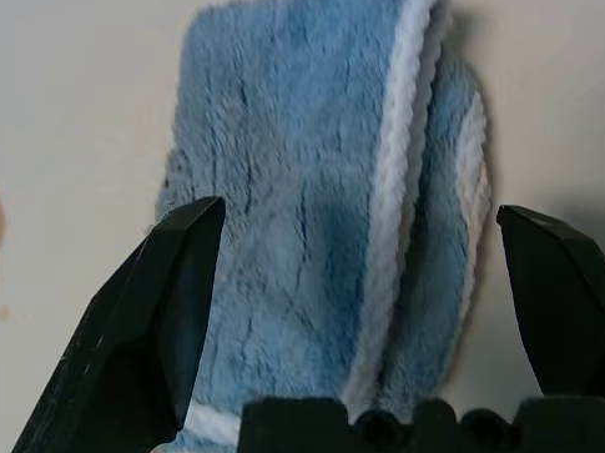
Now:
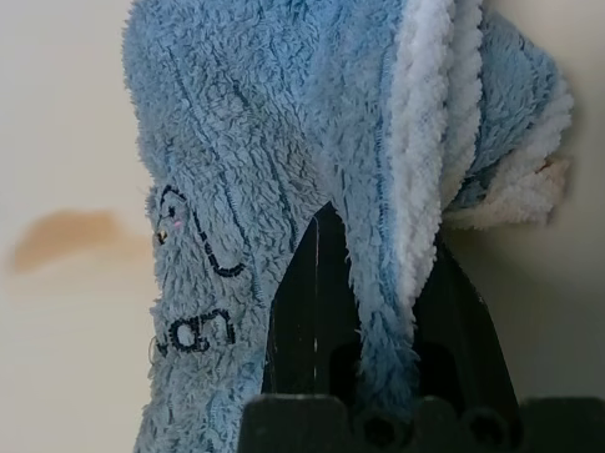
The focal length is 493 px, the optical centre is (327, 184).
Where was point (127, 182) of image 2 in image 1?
out of view
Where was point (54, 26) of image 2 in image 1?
out of view
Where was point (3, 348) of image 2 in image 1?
out of view
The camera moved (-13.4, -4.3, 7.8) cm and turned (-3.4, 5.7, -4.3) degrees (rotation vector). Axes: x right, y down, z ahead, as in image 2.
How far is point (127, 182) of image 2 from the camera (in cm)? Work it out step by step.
Match in image 1: out of view, so can't triangulate
Depth ≈ 15.9 cm
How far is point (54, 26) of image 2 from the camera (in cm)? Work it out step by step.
Match in image 1: out of view, so can't triangulate
Depth ≈ 18.2 cm
